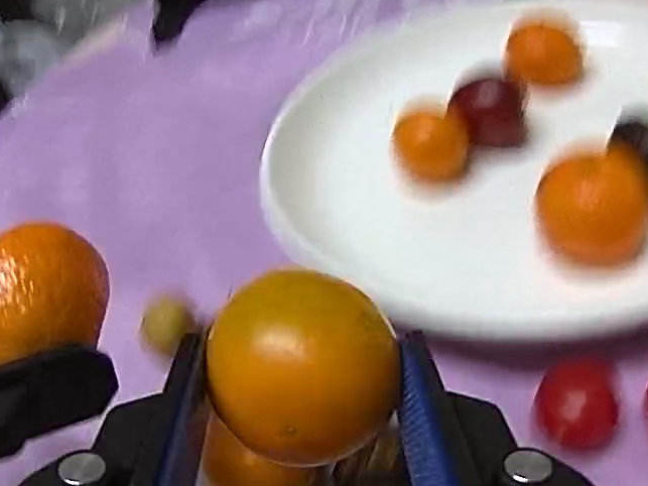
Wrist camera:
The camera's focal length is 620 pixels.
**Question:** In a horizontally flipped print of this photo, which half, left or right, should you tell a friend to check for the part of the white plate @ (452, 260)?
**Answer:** Left.

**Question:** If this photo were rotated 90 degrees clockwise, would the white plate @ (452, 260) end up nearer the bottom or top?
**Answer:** Bottom.

